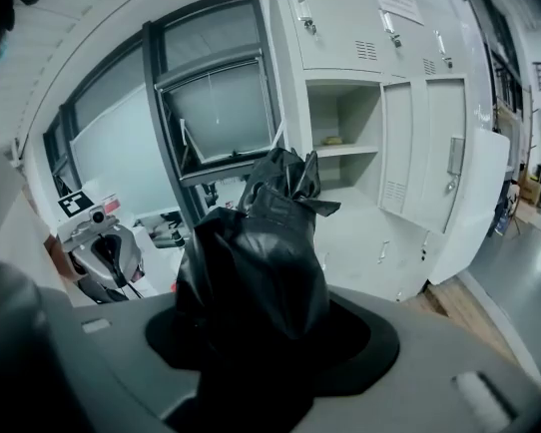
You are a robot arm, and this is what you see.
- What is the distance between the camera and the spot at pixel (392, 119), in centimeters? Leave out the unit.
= 32.7
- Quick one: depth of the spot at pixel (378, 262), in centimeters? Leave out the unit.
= 61.7
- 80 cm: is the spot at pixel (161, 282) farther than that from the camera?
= yes
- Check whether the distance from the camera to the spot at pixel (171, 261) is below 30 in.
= no
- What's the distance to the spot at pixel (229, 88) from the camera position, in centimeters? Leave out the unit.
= 90.7
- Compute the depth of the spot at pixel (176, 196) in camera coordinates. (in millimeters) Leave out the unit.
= 1175
